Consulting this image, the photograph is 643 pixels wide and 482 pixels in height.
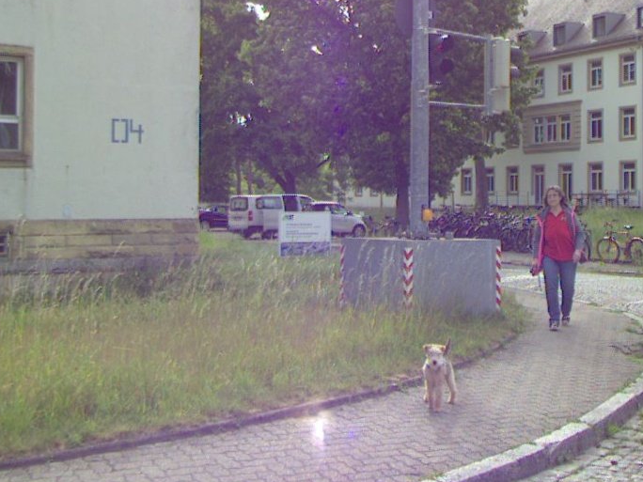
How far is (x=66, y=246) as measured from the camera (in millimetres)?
18358

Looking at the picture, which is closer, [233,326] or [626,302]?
[233,326]

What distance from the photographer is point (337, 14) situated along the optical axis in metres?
36.8

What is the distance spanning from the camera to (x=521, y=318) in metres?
11.5

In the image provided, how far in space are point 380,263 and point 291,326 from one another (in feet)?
6.69

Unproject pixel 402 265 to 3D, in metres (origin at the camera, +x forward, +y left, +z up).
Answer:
(10.42, -0.92, -0.25)

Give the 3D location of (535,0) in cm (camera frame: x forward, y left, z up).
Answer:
(7675, -1811, 1951)

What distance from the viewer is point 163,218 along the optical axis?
1933cm

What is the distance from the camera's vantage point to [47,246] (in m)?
18.2

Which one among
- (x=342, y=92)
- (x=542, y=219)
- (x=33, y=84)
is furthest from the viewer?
(x=342, y=92)

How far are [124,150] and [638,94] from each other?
159ft

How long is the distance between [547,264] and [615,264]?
10.6 m

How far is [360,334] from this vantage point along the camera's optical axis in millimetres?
8669

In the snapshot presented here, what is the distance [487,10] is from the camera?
32425 mm

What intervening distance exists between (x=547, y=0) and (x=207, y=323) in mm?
72301

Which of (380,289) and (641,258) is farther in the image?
(641,258)

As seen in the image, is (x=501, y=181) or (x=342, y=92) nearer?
(x=342, y=92)

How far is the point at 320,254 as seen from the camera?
740 inches

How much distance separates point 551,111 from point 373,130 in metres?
33.4

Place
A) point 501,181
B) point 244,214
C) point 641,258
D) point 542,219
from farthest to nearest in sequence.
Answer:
point 501,181 → point 244,214 → point 641,258 → point 542,219

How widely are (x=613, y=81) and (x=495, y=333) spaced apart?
56058mm

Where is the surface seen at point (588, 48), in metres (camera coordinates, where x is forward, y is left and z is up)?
(63.48, -18.65, 12.93)

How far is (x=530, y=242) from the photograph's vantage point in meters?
11.4
